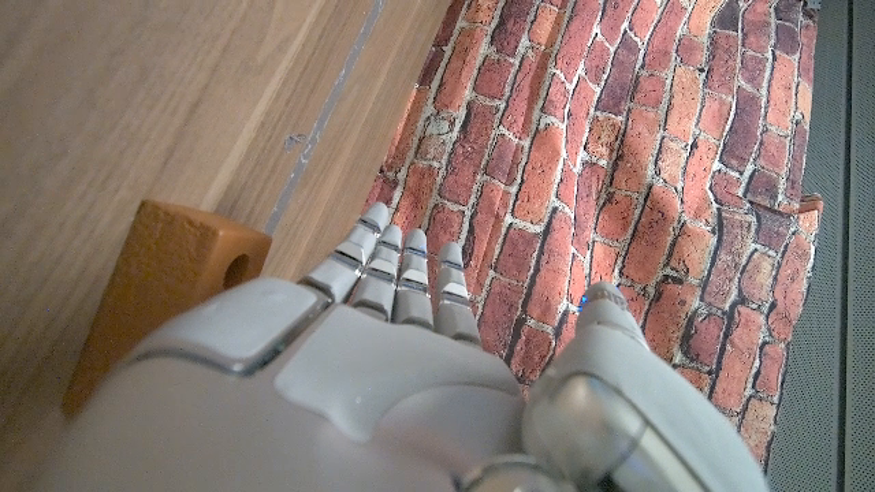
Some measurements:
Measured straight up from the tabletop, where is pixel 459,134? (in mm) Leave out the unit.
116
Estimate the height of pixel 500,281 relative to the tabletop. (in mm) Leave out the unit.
270
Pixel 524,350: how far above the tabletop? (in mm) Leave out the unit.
346
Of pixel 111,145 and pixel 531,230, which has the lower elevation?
pixel 111,145
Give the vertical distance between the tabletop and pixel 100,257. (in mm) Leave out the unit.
0
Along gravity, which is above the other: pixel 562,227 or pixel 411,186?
pixel 562,227
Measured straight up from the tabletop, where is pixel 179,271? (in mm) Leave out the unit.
27
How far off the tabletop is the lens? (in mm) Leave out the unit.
132
